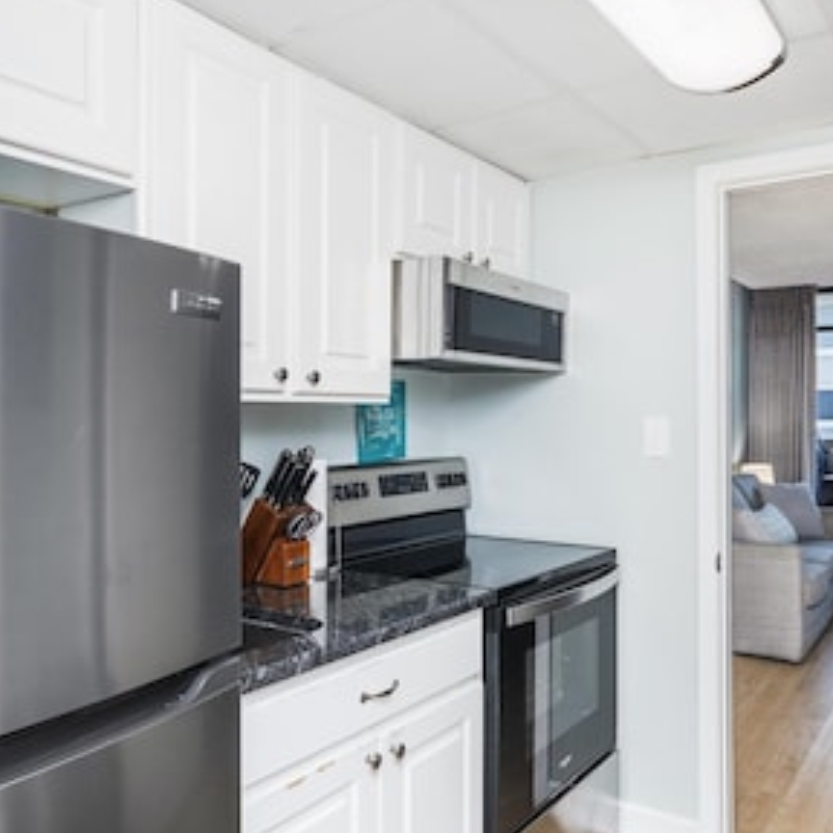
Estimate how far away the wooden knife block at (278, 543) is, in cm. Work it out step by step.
Opposite edges: (264, 498), (264, 587)
Physical span ≈ 21.1 cm
Span in pixels = 587 − 498 = 89 px
Focal length ≈ 800 px
Depth = focal length × physical span ÷ span in pixels = 800 × 21.1 ÷ 89 = 189.7 cm
